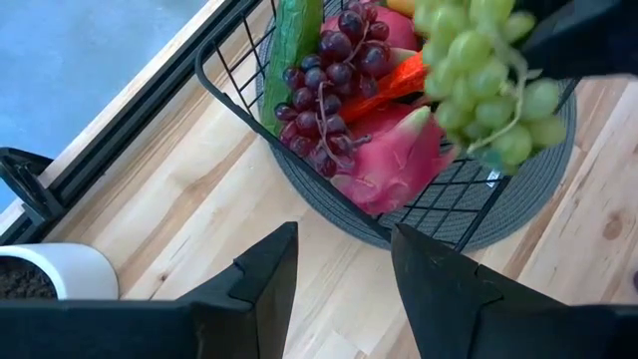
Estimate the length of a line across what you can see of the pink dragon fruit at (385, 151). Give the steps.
Actual size ≈ 7.9 cm
Opposite edges: (358, 123), (422, 189)
Size in pixels = √((422 - 358)² + (189 - 123)²) = 92 px
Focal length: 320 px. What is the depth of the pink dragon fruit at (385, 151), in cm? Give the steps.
Distance = focal length × actual size / size in pixels = 320 × 7.9 / 92 = 27.5 cm
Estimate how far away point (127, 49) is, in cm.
131.0
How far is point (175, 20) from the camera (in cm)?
135.2
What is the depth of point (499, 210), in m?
0.354
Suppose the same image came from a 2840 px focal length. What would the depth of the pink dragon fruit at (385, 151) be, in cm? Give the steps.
Distance = focal length × actual size / size in pixels = 2840 × 7.9 / 92 = 243.9 cm
